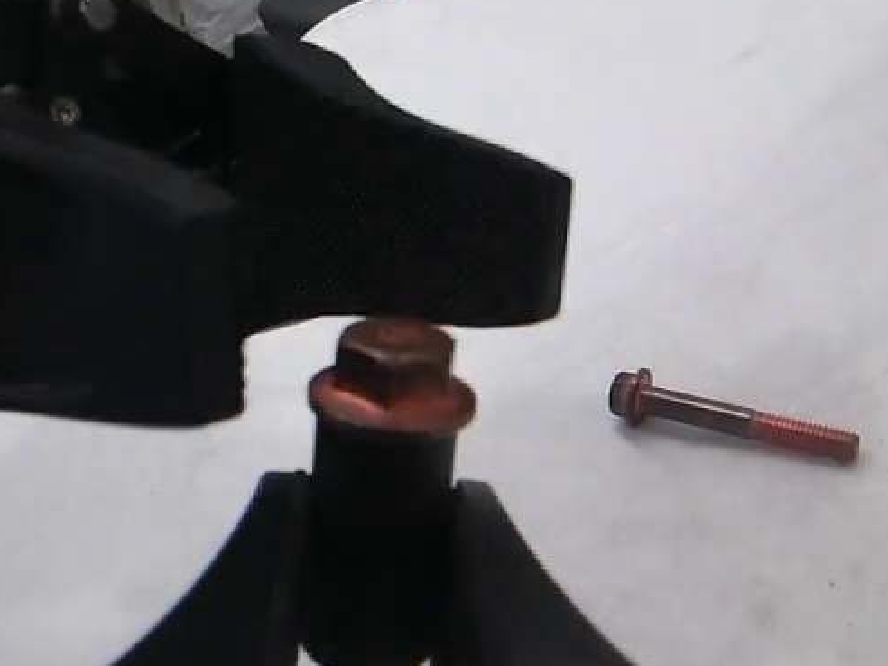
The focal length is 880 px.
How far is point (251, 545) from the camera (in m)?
0.10
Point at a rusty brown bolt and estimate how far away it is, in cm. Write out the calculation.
Pixel: (388, 379)
Edges: (329, 369), (460, 381)
Apparent size = sqrt((460 - 329)^2 + (381 - 369)^2) = 132 px
Physical size: about 1.6 cm
Distance = focal length * physical size / apparent size = 880 * 1.6 / 132 = 10.7 cm
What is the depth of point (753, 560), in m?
0.25
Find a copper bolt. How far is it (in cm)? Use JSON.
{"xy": [632, 397], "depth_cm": 28.8}
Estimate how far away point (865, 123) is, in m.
0.36
